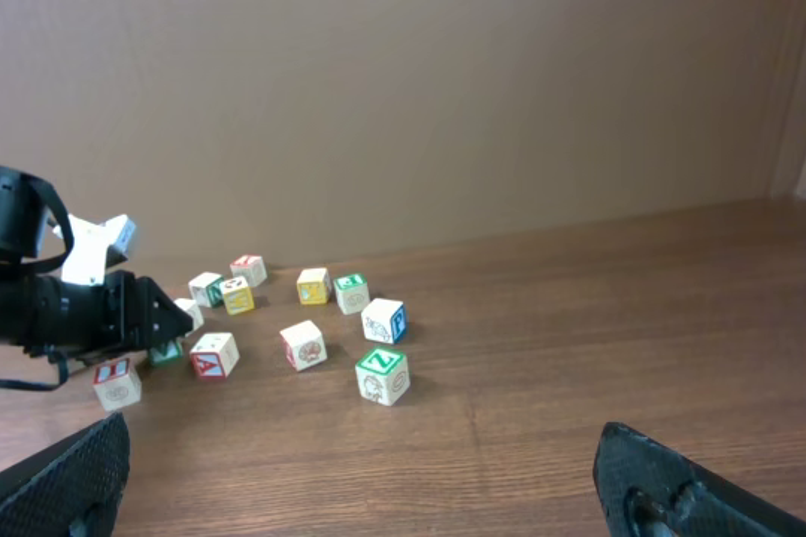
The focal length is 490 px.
gripper pushed 0.13 metres where it points... still short of the whitish cube @ 117,385?
yes
Robot, how far forward along the tool axis is the baseball cube @ 382,370 from your fingertips? Reply in plain English.
The baseball cube @ 382,370: 0.230 metres.
What lateral offset separates the whitish cube @ 117,385 from the gripper's fingertips? Reply in plain English.
About 0.212 metres to the left, I think.
Sideways move to line up with the baseball cube @ 382,370, please. Reply in plain English.
Should be 0.014 metres to the right.
